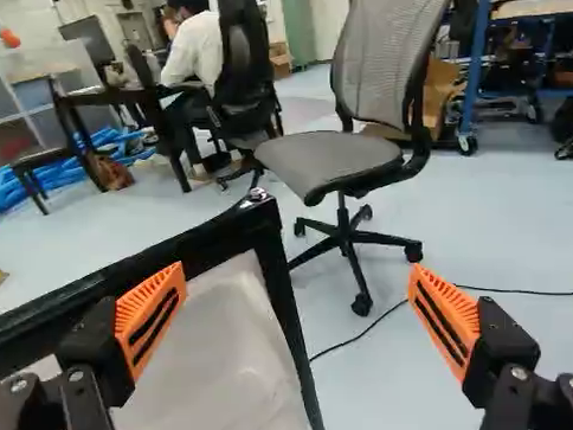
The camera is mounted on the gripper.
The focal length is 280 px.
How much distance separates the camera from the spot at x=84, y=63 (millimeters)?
The distance from the camera to the spot at x=84, y=63 is 3186 mm.
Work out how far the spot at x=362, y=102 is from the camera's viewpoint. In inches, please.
Looking through the camera, the spot at x=362, y=102 is about 42.4 in away.
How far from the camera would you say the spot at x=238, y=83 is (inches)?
The estimated depth of the spot at x=238, y=83 from the camera is 63.3 in.
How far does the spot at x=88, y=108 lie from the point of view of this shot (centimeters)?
Seen from the camera, the spot at x=88, y=108 lies at a depth of 329.6 cm.
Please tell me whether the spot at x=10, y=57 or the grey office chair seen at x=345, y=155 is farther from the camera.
Of the spot at x=10, y=57 and the grey office chair seen at x=345, y=155, the one sitting further away is the spot at x=10, y=57.
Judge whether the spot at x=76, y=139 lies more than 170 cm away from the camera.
Yes.
